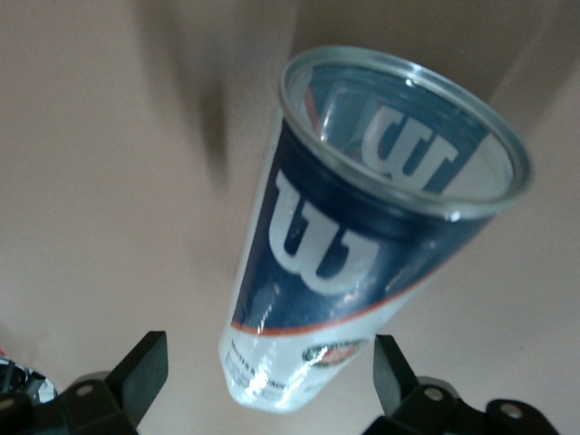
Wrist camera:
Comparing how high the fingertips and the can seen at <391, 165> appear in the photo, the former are lower.
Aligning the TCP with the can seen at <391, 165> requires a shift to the right.
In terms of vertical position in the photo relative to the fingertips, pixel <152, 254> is further up.
